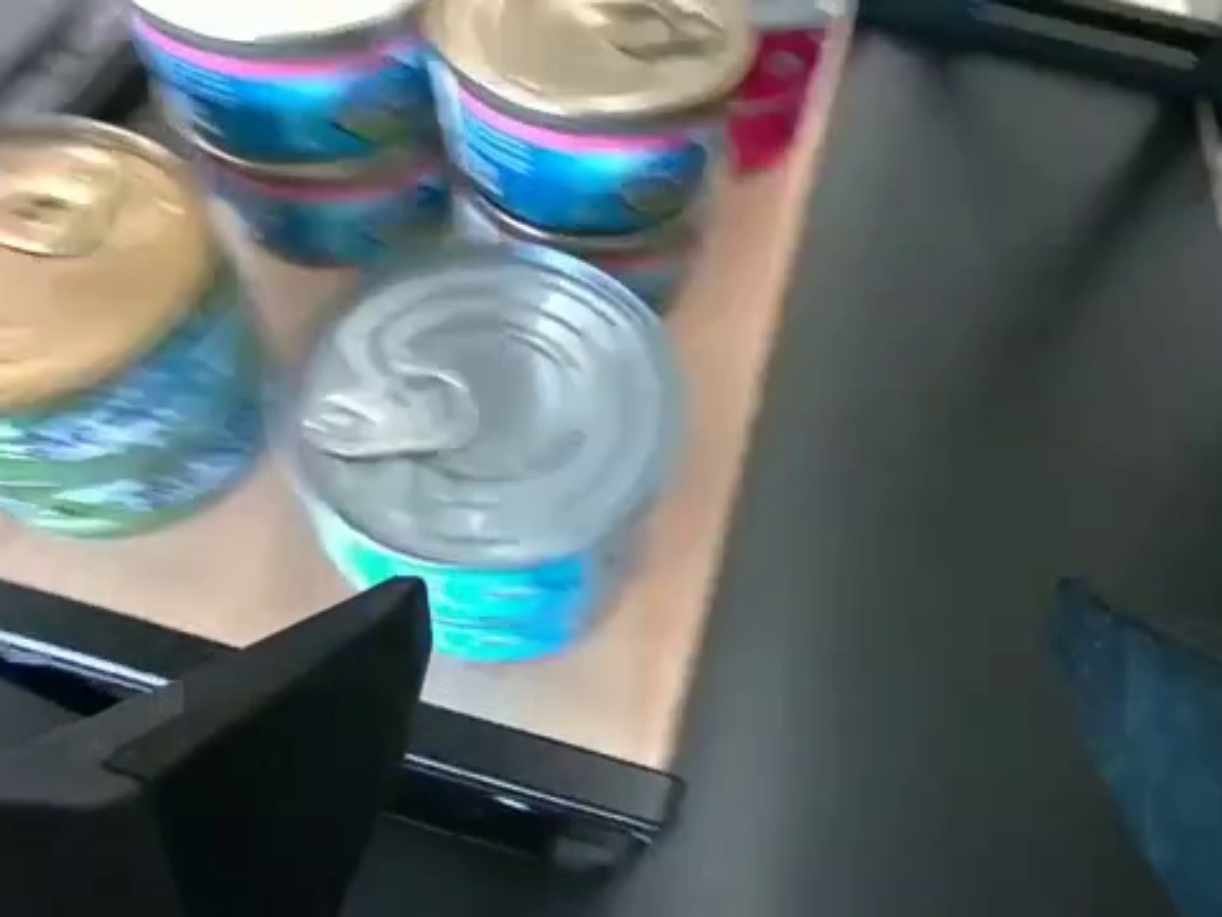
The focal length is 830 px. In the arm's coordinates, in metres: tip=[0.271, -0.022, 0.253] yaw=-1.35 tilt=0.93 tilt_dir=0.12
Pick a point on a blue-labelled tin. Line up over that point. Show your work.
Blue-labelled tin: pixel (347, 215)
Going straight down, the gripper lands at: (658, 774)
Gap right in the image ≈ -0.100 m
Gap up in the image ≈ 0.161 m
Image right, in the arm's axes = (cos(yaw), sin(yaw)) = (cos(-1.35), sin(-1.35)) = (0.219, -0.976)
Image up, in the arm's axes = (-sin(yaw), cos(yaw)) = (0.976, 0.219)
Move = gap right · image right + gap up · image up = -0.100 · (0.219, -0.976) + 0.161 · (0.976, 0.219) = (0.135, 0.133) m
Goal = tip + move = (0.271, -0.022) + (0.135, 0.133) = (0.406, 0.111) m
Distance to move = √(0.135² + 0.133²) = 0.190 m
Lined up already (within 0.02 m)? 0.190 ≥ 0.02, so no
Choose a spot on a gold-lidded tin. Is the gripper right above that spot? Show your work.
Gold-lidded tin: pixel (54, 355)
Going straight down, the gripper lands at: (658, 774)
Gap right in the image ≈ -0.137 m
Gap up in the image ≈ 0.071 m
Image right, in the arm's axes = (cos(yaw), sin(yaw)) = (cos(-1.35), sin(-1.35)) = (0.219, -0.976)
Image up, in the arm's axes = (-sin(yaw), cos(yaw)) = (0.976, 0.219)
Move = gap right · image right + gap up · image up = -0.137 · (0.219, -0.976) + 0.071 · (0.976, 0.219) = (0.039, 0.149) m
Goal = tip + move = (0.271, -0.022) + (0.039, 0.149) = (0.310, 0.127) m
Distance to move = √(0.039² + 0.149²) = 0.154 m
Lined up (within 0.02 m)? 0.154 ≥ 0.02, so no
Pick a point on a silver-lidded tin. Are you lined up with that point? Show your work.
Silver-lidded tin: pixel (647, 255)
Going straight down, the gripper lands at: (658, 774)
Gap right in the image ≈ -0.007 m
Gap up in the image ≈ 0.144 m
Image right, in the arm's axes = (cos(yaw), sin(yaw)) = (cos(-1.35), sin(-1.35)) = (0.219, -0.976)
Image up, in the arm's axes = (-sin(yaw), cos(yaw)) = (0.976, 0.219)
Move = gap right · image right + gap up · image up = -0.007 · (0.219, -0.976) + 0.144 · (0.976, 0.219) = (0.139, 0.038) m
Goal = tip + move = (0.271, -0.022) + (0.139, 0.038) = (0.410, 0.016) m
Distance to move = √(0.139² + 0.038²) = 0.144 m
Lined up (within 0.02 m)? 0.144 ≥ 0.02, so no
